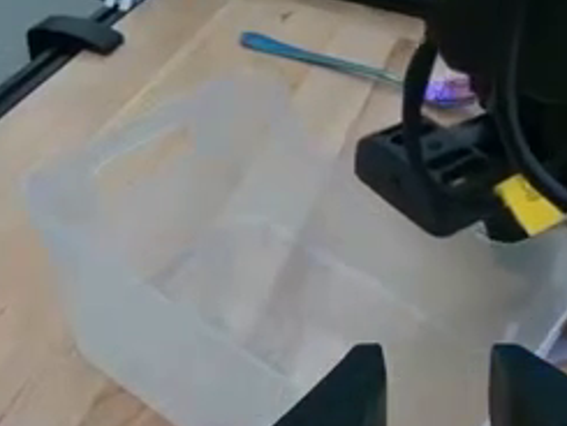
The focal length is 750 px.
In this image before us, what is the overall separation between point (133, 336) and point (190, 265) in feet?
0.30

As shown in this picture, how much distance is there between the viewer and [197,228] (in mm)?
395

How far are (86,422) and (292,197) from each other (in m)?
0.16

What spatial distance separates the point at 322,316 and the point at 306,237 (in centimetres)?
5.2

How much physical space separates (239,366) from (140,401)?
3.13 inches

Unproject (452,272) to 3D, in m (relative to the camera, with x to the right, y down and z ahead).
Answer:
(0.084, 0.029, 0.361)

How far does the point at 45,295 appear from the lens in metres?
0.36

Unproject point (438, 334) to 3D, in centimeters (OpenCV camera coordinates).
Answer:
(7.5, 5.8, 35.2)

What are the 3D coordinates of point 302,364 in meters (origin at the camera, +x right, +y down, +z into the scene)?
(0.009, 0.068, 0.337)

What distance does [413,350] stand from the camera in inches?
13.59

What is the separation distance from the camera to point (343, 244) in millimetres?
388

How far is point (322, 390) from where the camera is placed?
0.09 m

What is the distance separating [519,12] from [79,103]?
1.130 feet

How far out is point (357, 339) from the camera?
349mm

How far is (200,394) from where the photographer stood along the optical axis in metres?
0.28

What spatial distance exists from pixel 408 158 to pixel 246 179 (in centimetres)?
15.1

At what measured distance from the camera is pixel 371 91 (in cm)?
53.7

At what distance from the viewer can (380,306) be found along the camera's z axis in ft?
1.20
